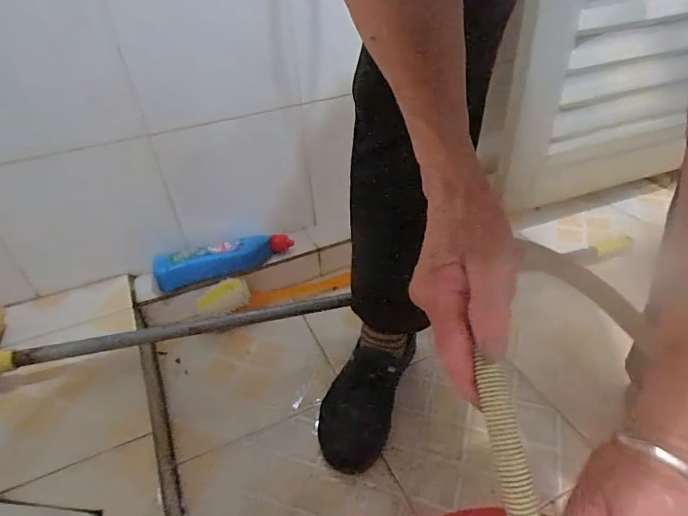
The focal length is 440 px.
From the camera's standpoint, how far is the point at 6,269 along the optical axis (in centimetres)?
67.7

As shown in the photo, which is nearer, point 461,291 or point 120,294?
point 461,291

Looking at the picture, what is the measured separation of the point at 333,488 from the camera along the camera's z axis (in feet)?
1.915

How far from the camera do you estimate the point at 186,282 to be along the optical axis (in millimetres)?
773

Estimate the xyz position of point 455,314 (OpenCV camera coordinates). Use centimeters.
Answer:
(6.9, 3.5, 27.0)

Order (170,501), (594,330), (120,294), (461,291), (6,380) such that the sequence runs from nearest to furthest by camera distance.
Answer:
1. (461,291)
2. (170,501)
3. (6,380)
4. (594,330)
5. (120,294)

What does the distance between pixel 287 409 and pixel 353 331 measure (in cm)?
15.7

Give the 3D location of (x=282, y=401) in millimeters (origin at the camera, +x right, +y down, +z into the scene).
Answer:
(-96, 225, 690)

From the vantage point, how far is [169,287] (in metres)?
0.761

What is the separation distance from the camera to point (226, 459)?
2.000 ft

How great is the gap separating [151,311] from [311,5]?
551mm

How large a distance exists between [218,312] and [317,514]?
35.3cm

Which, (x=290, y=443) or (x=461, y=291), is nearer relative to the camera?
(x=461, y=291)

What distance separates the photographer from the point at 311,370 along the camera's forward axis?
0.712m

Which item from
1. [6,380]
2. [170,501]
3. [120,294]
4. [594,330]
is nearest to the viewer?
[170,501]

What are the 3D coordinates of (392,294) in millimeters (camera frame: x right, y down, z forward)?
(67, 49, 601)

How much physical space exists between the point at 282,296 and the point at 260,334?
3.36 inches

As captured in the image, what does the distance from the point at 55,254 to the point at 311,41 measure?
0.668 metres

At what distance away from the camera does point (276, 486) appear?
1.909 feet

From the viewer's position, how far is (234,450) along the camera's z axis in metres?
0.624

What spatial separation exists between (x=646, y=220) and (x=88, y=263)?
4.222 feet

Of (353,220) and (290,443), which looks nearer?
(353,220)

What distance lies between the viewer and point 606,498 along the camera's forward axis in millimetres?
279
